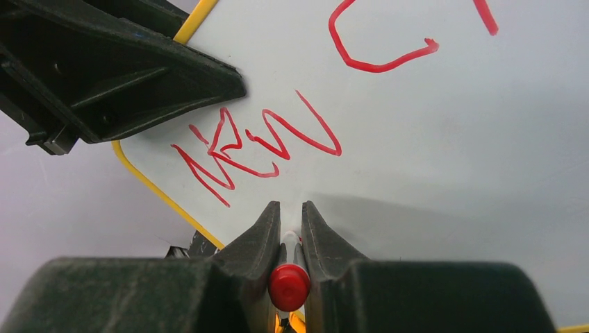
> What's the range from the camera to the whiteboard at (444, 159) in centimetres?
Approximately 14.2 centimetres
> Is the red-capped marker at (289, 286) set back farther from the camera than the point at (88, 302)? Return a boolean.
True
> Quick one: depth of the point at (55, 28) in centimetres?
Approximately 12.5 centimetres
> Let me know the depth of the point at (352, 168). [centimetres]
Approximately 15.8 centimetres
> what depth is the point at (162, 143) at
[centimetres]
Approximately 18.8 centimetres
